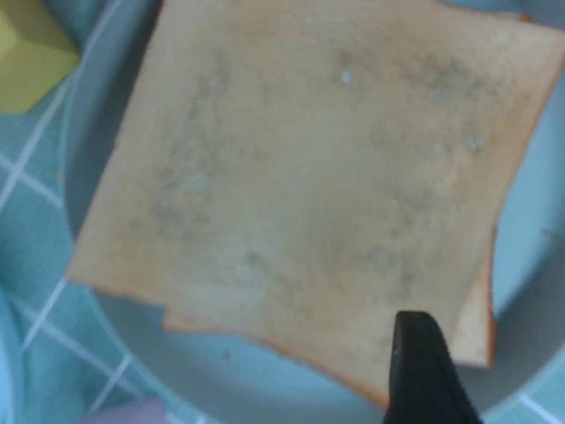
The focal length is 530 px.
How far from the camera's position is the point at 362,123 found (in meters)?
0.146

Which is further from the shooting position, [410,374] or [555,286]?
[555,286]

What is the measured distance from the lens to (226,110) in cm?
15.4

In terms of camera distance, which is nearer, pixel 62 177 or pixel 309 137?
pixel 309 137

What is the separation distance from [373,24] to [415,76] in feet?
0.061

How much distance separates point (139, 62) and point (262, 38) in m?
0.062

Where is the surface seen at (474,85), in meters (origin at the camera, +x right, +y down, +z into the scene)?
(0.051, -0.034, 0.141)

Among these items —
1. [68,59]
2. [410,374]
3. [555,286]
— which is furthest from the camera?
[68,59]

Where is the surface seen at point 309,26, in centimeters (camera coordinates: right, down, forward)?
(0.8, -5.2, 14.9)

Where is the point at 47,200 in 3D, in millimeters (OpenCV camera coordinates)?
(-93, -5, 217)

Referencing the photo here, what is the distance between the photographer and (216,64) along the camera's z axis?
154 millimetres

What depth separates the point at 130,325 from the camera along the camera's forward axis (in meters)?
0.200

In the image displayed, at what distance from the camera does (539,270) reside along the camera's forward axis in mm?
177

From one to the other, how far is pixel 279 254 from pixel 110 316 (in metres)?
0.082

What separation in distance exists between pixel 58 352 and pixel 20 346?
0.056 ft

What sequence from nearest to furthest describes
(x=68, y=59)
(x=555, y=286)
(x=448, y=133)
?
(x=448, y=133) < (x=555, y=286) < (x=68, y=59)

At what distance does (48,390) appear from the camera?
0.227m

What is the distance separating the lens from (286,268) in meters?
0.150

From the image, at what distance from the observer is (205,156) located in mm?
155

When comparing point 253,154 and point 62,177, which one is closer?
point 253,154

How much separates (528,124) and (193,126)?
92 millimetres

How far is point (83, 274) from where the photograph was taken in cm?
16.2

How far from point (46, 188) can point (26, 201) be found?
1.1 centimetres
